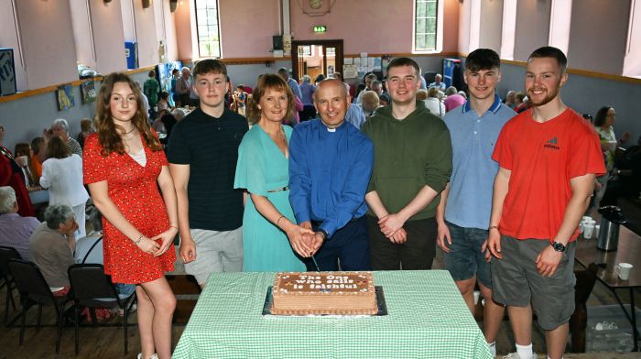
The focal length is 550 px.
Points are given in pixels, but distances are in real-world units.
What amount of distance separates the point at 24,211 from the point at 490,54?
4462 mm

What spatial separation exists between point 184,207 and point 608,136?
223 inches

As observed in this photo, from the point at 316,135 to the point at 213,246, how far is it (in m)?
0.81

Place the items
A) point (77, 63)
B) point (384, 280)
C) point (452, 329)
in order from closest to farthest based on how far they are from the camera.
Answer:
point (452, 329), point (384, 280), point (77, 63)

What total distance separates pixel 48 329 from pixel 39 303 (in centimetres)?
31

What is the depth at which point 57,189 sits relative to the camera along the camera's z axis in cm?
537

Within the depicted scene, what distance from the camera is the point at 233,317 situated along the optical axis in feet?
6.73

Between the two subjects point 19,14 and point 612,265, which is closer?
point 612,265

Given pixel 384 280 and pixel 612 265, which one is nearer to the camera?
pixel 384 280

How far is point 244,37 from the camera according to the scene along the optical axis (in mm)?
16906

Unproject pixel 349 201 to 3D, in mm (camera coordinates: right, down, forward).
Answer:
(142, 111, 2699)

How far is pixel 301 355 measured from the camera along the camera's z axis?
1.97 m

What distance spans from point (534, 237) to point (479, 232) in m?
0.38

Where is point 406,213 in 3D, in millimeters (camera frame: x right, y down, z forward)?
(440, 177, 2811)

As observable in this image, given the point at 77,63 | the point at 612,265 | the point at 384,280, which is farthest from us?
the point at 77,63

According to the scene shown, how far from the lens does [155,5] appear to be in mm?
14695

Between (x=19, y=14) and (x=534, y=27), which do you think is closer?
(x=19, y=14)

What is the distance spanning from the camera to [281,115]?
2.78 meters

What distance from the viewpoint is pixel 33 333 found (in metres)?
4.18

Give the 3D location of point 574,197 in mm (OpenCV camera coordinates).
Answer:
(1131, 79, 2434)

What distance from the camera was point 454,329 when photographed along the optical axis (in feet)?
6.45

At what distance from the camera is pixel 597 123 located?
263 inches

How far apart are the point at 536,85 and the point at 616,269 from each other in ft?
5.44
